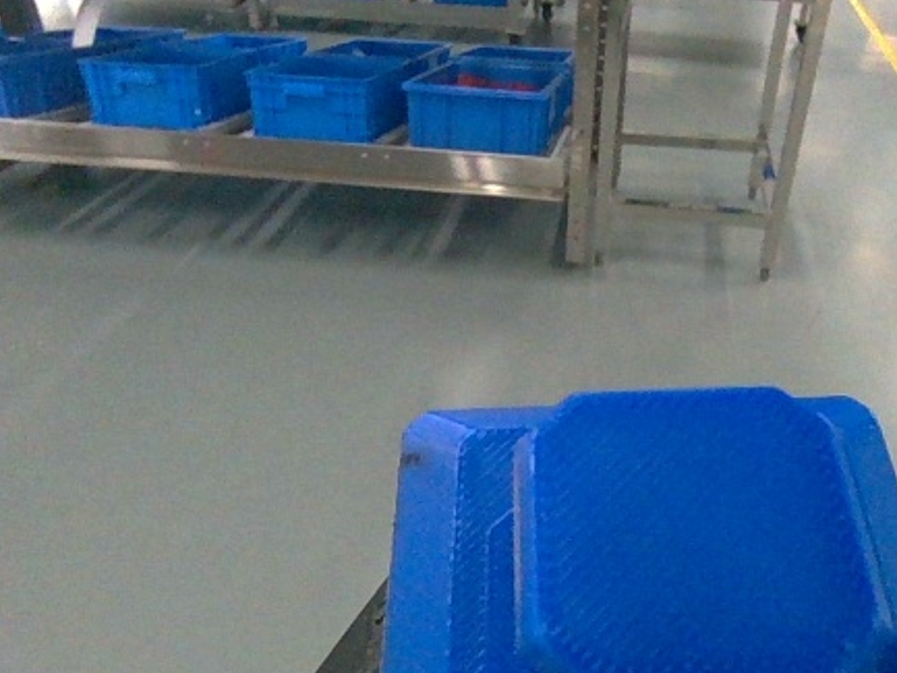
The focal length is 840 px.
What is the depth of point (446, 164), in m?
2.05
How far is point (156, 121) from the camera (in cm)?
216.7
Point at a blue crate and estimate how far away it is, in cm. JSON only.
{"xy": [454, 108], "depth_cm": 200.4}
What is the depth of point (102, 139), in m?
2.12
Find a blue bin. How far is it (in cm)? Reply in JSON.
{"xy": [668, 665], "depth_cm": 6.1}
